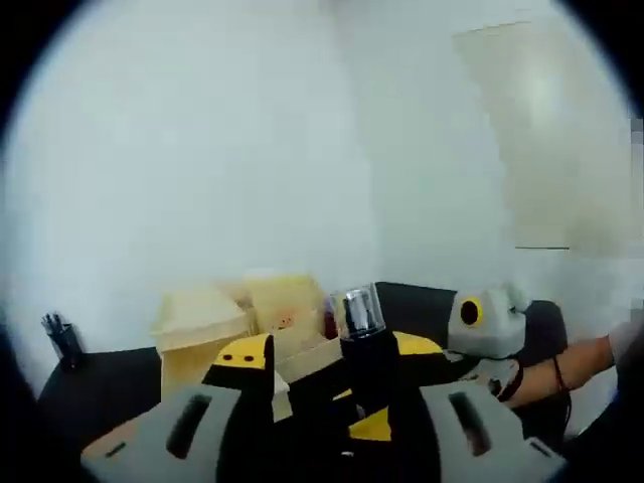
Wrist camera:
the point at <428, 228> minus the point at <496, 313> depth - 0.54 metres
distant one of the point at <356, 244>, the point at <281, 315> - the point at <356, 244>
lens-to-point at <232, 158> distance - 0.49 metres
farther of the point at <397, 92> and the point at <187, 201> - the point at <397, 92>
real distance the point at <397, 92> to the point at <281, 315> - 0.84 metres
